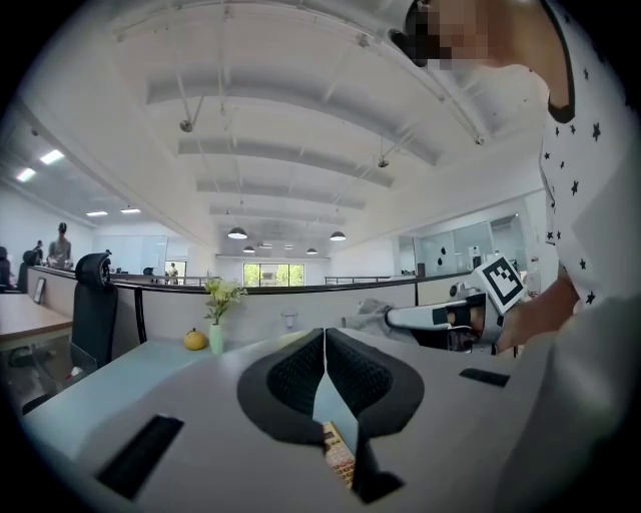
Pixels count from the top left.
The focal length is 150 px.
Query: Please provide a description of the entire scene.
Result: The photograph shows a bright, open-plan office with a white ceiling and hanging lamps, seen through a wide-angle lens above a desk. Dark gripper jaws are in the foreground, with a vase of flowers and a round yellow object on the desk beyond them. A person in a white top with dark stars stands at the right, near a device bearing a black-and-white square marker, and other people are visible in the background at the left.
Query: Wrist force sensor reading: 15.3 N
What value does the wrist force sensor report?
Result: 15.3 N
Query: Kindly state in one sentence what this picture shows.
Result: The picture shows a gripper's view of a desk in a spacious office, with a person standing at the right.
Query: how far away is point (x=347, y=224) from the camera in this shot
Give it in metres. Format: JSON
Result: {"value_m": 6.15}
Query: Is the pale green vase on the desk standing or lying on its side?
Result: Standing upright.
